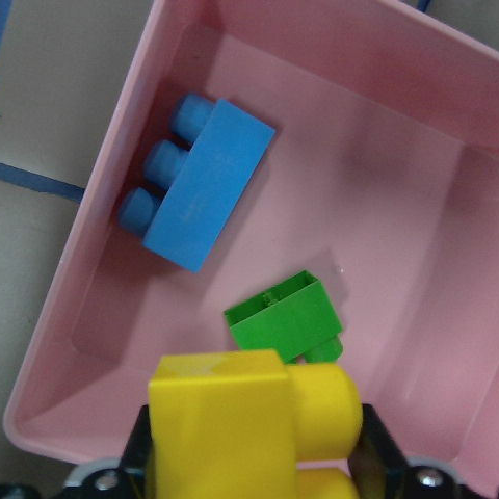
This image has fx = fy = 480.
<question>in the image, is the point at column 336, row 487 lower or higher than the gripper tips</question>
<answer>lower</answer>
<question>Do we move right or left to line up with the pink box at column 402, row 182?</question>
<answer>right</answer>
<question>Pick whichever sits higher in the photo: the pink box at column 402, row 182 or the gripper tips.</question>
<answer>the pink box at column 402, row 182</answer>
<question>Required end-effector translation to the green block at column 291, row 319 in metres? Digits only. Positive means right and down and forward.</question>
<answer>+0.029, -0.001, +0.137</answer>
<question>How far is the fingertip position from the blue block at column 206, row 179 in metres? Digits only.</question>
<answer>0.152</answer>
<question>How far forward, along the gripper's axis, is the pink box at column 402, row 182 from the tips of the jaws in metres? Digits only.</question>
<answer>0.178</answer>
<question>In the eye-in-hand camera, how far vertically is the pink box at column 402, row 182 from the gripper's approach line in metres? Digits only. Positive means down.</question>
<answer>-0.086</answer>
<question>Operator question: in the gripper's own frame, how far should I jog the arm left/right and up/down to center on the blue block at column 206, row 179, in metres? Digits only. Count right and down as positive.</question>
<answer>-0.023, -0.086</answer>
